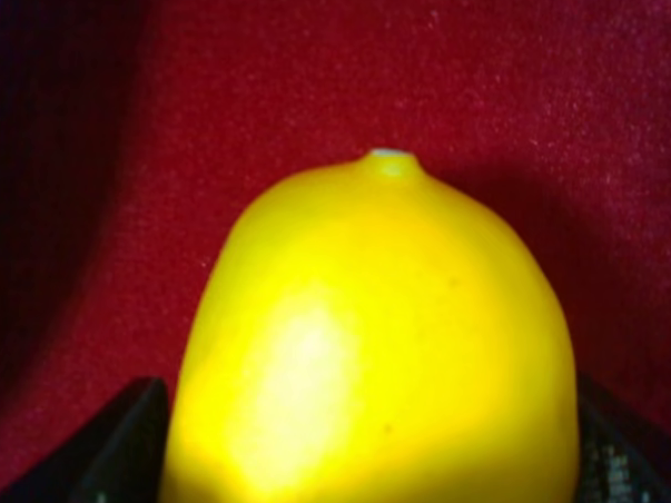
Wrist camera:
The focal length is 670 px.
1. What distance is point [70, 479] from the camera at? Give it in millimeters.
88 mm
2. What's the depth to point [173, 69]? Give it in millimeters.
134 mm
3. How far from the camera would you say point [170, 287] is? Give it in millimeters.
146 mm
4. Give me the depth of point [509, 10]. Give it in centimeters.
13.4 cm
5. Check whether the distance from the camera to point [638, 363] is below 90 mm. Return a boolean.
false
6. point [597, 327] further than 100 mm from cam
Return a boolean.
true
